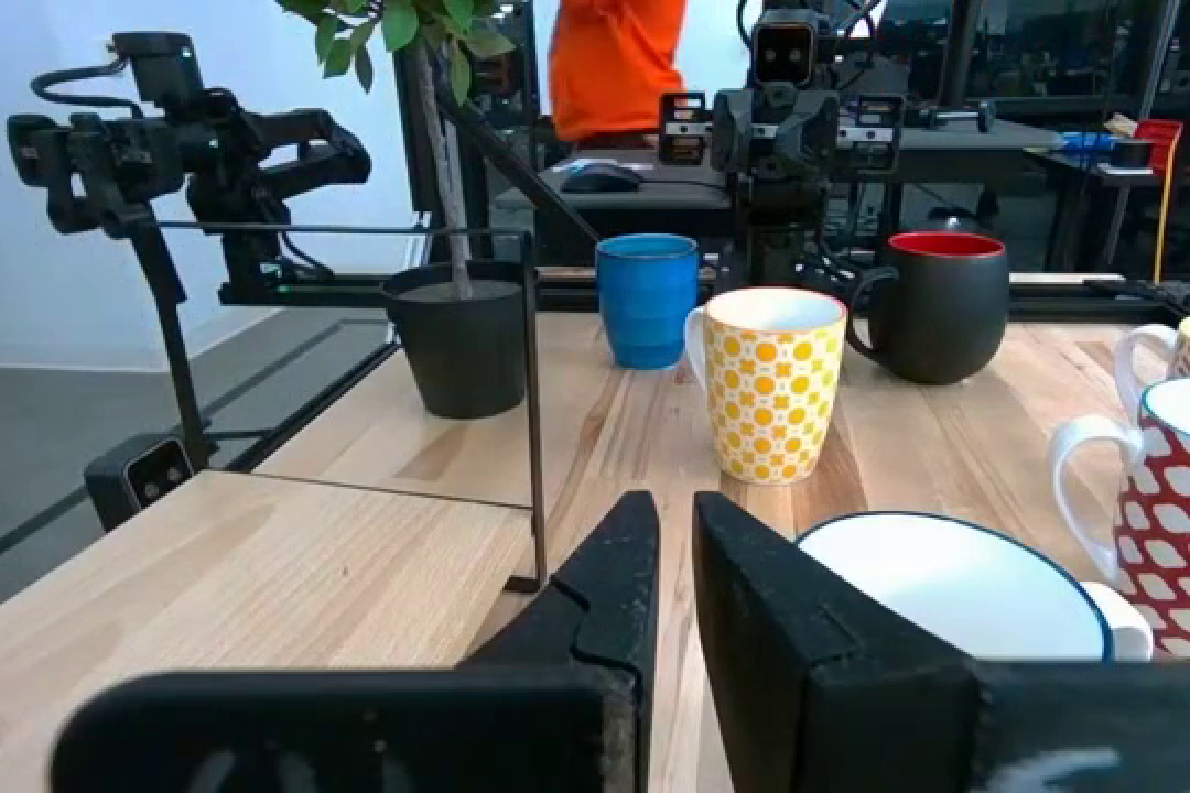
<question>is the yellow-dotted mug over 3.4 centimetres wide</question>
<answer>Yes.</answer>
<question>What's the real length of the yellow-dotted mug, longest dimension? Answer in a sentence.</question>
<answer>It measures roughly 12.4 centimetres.</answer>
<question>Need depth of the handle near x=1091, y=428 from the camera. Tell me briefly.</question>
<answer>Looks like 31.0 centimetres.</answer>
